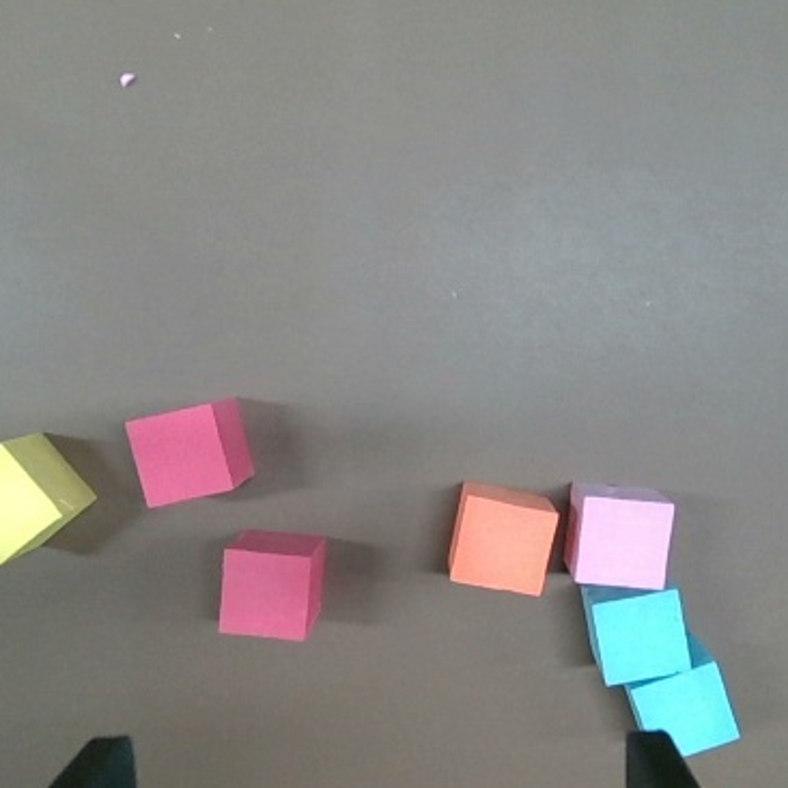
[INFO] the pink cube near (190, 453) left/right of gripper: Left.
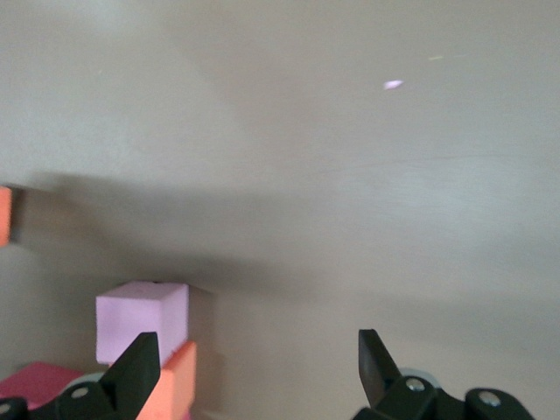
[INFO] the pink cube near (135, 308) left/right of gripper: Left.
